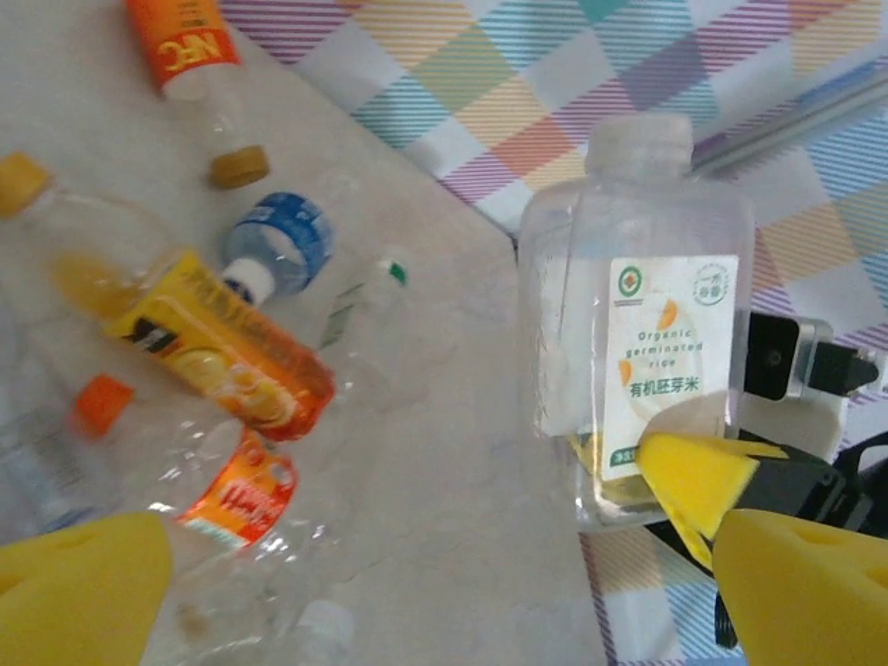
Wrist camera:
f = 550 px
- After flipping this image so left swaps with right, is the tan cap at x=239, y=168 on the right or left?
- right
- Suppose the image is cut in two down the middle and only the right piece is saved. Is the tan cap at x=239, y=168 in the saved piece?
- no
